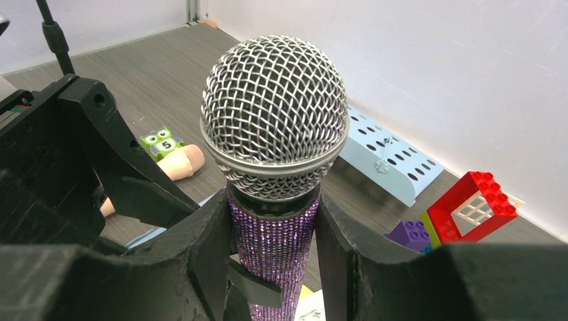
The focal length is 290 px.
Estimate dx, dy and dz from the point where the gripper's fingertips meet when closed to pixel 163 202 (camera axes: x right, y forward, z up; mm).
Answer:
(-69, 29, -6)

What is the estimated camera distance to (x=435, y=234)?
1.342ft

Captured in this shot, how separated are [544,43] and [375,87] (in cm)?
28.3

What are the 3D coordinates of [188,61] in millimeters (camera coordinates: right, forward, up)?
(-217, 681, 243)

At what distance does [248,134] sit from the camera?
3.24 inches

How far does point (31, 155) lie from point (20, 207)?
0.098ft

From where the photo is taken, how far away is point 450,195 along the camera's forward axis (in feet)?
1.303

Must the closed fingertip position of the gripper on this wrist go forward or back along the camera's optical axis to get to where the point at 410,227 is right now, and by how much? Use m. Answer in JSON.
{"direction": "forward", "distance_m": 0.229}

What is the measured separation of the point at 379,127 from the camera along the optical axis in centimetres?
63.5

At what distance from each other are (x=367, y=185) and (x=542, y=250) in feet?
1.696

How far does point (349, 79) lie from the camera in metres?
0.674

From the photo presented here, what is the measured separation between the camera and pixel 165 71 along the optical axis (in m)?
0.639

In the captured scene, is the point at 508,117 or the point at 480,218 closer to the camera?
the point at 480,218

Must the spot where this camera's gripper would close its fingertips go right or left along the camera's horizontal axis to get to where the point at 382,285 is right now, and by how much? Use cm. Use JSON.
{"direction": "right", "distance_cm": 2.2}

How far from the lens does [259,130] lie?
0.081 meters

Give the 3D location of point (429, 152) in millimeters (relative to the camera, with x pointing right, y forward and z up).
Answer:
(331, 643, 25)

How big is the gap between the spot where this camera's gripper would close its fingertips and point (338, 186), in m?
0.383

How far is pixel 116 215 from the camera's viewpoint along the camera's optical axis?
1.313 feet

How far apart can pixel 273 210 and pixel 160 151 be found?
0.408 m

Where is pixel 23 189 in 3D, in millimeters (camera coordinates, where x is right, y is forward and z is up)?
(-100, 112, -10)

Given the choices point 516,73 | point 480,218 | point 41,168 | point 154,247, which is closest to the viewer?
point 154,247

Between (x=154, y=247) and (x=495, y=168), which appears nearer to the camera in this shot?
(x=154, y=247)

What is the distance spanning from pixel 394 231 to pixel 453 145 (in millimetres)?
318

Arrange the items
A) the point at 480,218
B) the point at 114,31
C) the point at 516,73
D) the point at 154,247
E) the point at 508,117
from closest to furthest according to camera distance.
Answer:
the point at 154,247 → the point at 480,218 → the point at 516,73 → the point at 508,117 → the point at 114,31

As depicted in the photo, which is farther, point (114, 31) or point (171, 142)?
point (114, 31)

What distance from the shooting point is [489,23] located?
472 millimetres

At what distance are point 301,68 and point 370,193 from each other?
18.56 inches
